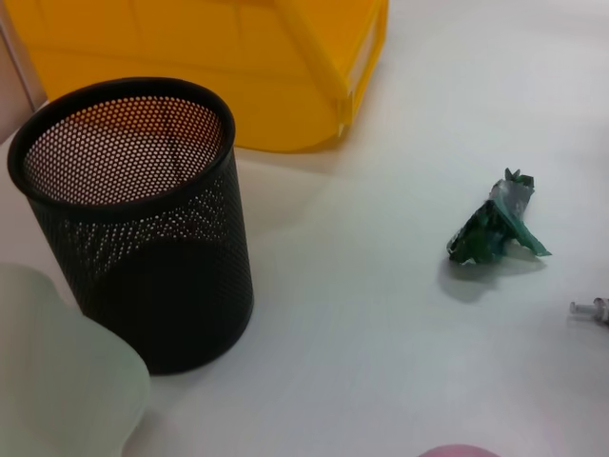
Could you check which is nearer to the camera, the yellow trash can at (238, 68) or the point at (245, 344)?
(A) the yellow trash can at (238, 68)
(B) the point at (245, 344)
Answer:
(B) the point at (245, 344)
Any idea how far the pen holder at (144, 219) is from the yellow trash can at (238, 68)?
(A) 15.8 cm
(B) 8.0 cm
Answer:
(A) 15.8 cm
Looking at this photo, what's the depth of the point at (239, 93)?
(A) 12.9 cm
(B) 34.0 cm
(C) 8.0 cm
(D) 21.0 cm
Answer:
(B) 34.0 cm
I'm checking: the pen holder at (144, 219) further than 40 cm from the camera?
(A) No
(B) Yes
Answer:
(A) No
